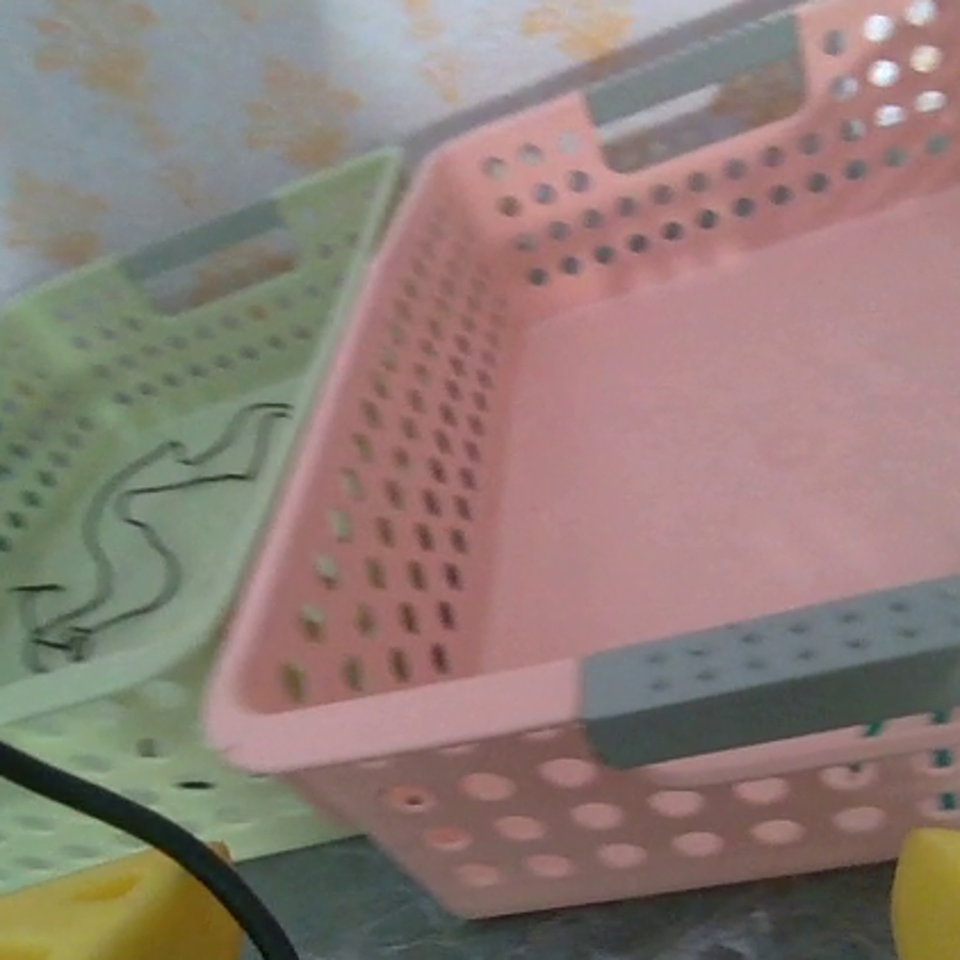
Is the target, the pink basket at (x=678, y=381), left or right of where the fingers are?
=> right
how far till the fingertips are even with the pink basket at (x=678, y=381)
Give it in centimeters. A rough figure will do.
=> 24
